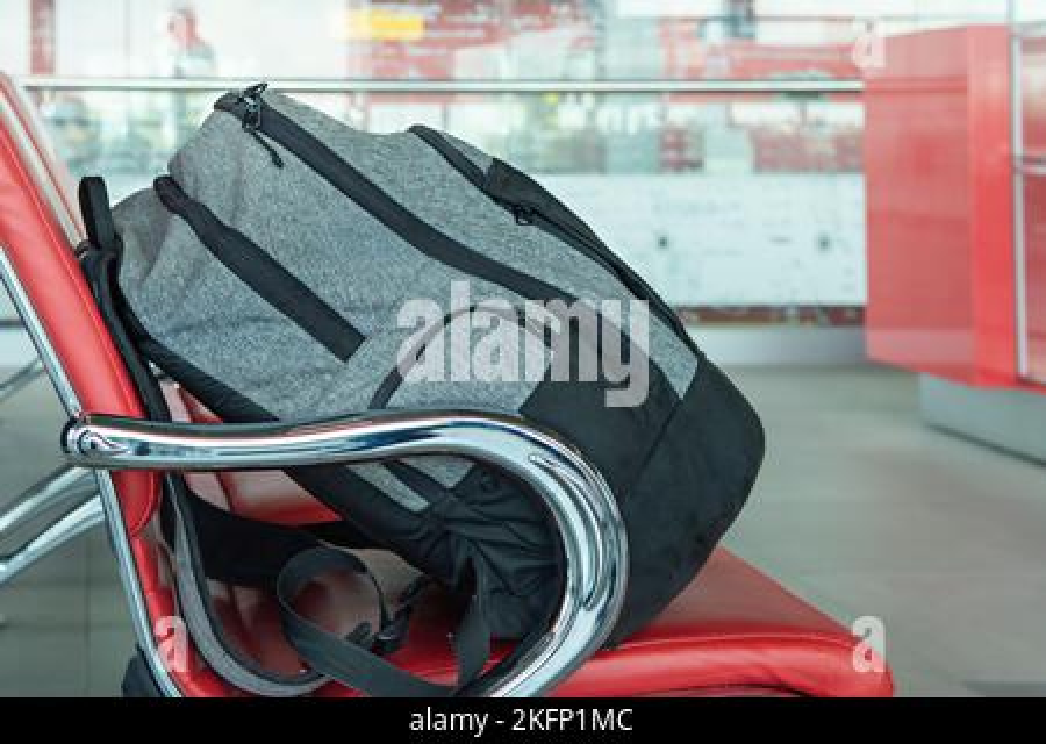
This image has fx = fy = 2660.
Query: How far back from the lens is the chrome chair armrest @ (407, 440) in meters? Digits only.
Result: 1.60
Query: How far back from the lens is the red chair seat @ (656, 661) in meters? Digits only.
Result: 1.68
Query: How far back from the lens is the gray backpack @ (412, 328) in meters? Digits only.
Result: 1.65
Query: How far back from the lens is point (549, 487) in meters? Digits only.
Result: 1.61
